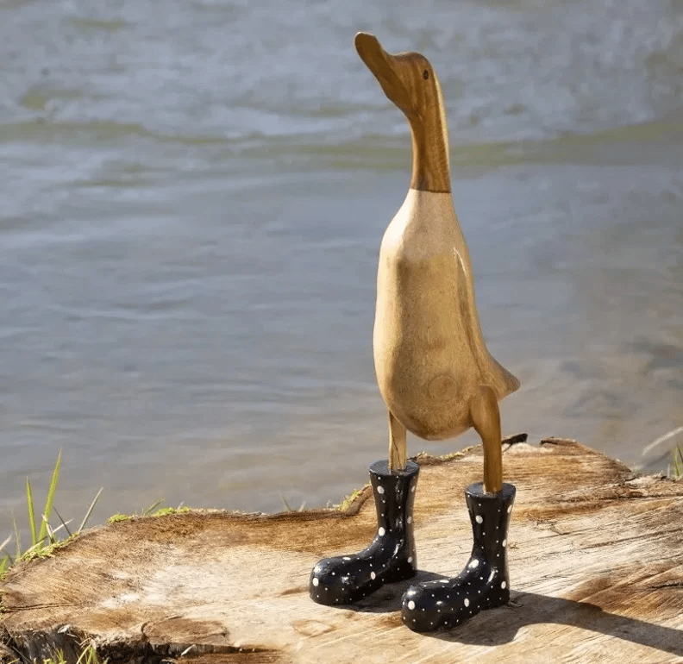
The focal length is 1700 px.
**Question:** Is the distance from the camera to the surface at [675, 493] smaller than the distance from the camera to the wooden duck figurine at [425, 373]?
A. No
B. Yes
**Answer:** A

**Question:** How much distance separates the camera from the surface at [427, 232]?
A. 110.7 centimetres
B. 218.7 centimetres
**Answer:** A

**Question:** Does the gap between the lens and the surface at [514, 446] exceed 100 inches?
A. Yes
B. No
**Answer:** B

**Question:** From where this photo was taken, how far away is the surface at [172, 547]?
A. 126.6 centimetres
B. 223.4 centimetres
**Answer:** A

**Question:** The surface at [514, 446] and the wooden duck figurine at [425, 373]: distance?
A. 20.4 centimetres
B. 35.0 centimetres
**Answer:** B

